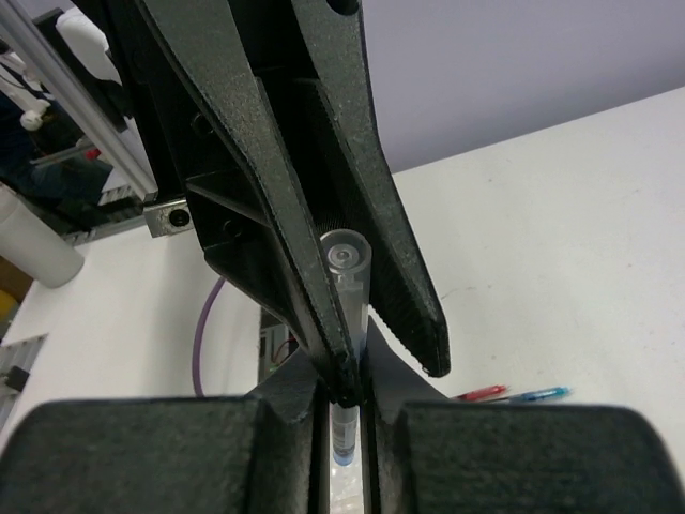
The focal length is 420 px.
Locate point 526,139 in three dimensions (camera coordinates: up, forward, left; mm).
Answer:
(193, 653, -273)

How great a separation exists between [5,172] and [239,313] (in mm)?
1216

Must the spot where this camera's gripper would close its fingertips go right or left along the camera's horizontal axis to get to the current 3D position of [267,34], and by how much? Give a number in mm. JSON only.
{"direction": "left", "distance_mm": 19}

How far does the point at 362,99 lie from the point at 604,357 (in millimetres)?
432

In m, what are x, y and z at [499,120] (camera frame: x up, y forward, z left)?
(0.234, 0.686, -0.243)

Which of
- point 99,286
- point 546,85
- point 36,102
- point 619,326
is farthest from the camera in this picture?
point 36,102

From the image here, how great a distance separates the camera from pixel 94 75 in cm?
39.8

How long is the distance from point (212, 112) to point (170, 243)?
0.713 meters

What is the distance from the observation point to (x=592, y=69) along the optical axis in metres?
0.637

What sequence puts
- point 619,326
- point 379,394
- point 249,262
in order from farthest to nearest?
point 619,326 > point 249,262 > point 379,394

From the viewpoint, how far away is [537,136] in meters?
0.649

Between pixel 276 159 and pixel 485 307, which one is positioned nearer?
pixel 276 159

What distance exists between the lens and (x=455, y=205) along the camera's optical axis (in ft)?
1.993

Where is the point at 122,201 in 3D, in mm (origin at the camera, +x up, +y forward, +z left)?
(147, 994, 544)

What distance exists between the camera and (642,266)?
46.5cm

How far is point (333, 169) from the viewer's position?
0.091 metres

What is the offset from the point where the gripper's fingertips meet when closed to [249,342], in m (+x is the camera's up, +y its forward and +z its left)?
(-0.085, 0.402, 0.131)

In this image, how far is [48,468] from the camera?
31 mm

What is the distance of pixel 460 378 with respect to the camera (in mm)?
445

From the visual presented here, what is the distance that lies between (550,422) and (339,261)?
0.055 m

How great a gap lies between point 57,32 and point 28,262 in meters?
0.474

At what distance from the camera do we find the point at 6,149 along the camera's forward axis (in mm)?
1264

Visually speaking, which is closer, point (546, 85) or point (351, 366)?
point (351, 366)

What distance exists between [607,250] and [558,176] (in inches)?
5.64

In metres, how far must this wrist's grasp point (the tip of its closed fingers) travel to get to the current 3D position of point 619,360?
0.379

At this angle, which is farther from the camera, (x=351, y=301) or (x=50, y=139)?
(x=50, y=139)

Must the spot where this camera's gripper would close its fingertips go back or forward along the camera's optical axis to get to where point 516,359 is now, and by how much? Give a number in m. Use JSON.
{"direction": "forward", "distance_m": 0.291}
